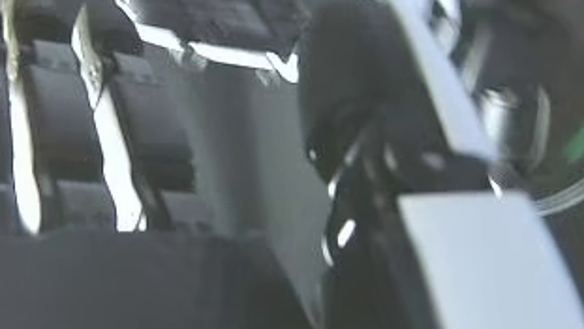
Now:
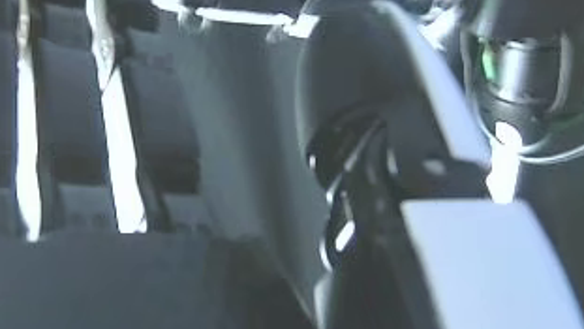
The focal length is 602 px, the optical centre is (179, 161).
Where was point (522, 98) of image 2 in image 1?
[503, 152]
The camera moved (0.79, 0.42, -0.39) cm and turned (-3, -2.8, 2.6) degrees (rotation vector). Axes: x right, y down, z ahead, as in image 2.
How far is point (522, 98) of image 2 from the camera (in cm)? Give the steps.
In image 1: (503, 152)
Lens distortion: too large to triangulate
Depth by eye: about 43.4 cm
